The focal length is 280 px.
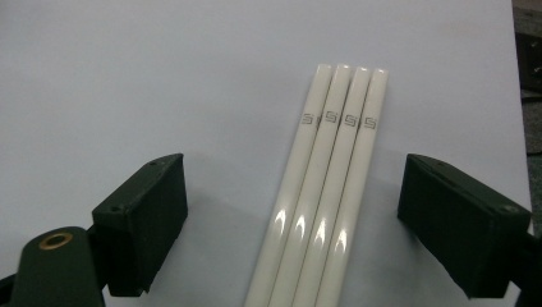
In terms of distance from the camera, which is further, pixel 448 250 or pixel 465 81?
pixel 465 81

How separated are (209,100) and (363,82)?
6.9cm

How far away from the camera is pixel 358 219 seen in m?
0.10

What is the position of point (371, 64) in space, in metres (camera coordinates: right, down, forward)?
(0.049, -0.043, 0.135)

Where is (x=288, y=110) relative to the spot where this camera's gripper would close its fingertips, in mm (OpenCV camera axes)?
(-1, -25, 10)

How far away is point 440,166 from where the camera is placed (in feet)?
0.26

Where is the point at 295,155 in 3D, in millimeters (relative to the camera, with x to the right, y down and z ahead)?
(10, 1, 105)

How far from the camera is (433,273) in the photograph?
92mm

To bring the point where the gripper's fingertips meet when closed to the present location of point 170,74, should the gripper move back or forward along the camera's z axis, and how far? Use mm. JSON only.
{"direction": "forward", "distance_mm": 20}

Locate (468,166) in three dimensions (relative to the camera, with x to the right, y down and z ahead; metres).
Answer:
(0.079, 0.005, 0.110)

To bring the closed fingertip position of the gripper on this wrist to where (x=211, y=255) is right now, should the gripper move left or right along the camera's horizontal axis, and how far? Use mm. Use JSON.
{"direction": "left", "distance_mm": 29}

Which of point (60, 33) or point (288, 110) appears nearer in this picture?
point (288, 110)

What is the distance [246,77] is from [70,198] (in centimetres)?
8.7

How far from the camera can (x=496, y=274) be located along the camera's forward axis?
0.06m

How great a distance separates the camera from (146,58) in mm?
138

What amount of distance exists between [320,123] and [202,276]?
0.07 m

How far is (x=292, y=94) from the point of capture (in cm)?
12.6

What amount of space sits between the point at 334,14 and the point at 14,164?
6.50 inches

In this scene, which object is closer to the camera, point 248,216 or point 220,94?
point 248,216

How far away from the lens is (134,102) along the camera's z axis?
12.5cm

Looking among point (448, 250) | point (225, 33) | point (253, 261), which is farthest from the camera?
point (225, 33)

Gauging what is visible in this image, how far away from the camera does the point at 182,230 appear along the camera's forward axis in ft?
0.33

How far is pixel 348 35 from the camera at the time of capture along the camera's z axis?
14.4 cm

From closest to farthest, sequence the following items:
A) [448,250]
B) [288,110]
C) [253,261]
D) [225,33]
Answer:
[448,250] < [253,261] < [288,110] < [225,33]

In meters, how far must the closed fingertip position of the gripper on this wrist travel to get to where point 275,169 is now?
0.007

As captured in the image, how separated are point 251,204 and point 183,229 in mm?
26

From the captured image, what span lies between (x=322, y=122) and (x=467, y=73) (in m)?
0.08
